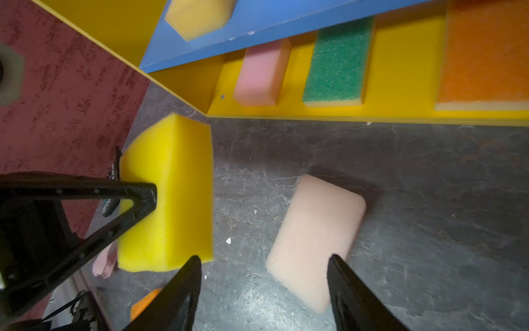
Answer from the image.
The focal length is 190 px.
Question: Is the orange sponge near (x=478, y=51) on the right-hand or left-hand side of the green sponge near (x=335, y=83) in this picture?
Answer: right

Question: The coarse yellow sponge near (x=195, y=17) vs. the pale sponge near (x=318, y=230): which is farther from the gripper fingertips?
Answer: coarse yellow sponge

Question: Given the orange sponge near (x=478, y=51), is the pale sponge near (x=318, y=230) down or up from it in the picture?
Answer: down

